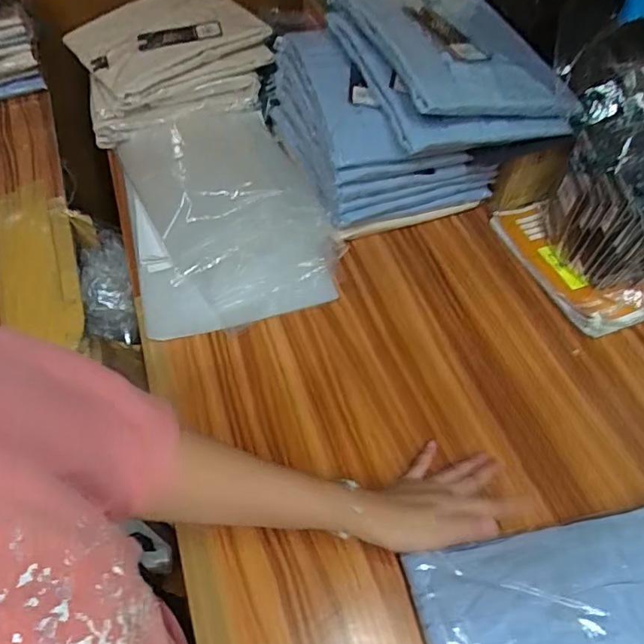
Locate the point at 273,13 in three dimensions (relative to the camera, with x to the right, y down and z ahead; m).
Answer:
(-0.088, -0.535, 0.960)

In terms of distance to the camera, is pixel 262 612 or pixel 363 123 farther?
pixel 363 123

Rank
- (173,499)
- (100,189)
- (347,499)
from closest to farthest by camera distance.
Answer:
1. (173,499)
2. (347,499)
3. (100,189)

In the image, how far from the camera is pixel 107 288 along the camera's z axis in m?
0.667

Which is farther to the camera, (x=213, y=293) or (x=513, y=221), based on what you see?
(x=513, y=221)

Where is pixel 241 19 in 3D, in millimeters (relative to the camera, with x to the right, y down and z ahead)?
(-122, -447, 814)

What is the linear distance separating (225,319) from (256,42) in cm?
46.1

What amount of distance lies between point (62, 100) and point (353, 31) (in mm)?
870

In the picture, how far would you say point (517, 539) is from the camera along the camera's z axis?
0.468 m

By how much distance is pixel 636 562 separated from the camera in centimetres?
43.4

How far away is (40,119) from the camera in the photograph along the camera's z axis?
899 millimetres

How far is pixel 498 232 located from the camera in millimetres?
720

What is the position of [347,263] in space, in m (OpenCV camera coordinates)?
(0.029, -0.070, 0.660)

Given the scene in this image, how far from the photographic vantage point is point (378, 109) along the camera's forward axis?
63.5 centimetres

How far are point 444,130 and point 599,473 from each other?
39.7 cm

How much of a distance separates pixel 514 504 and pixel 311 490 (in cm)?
17.9

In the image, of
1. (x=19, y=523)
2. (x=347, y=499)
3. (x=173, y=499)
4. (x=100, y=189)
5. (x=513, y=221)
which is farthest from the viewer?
(x=100, y=189)

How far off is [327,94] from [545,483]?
1.681ft

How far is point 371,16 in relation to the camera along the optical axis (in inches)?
25.48

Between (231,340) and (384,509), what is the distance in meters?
0.278

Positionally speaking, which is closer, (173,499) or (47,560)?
(47,560)

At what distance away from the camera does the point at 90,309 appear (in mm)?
647

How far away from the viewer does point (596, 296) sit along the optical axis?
643 mm
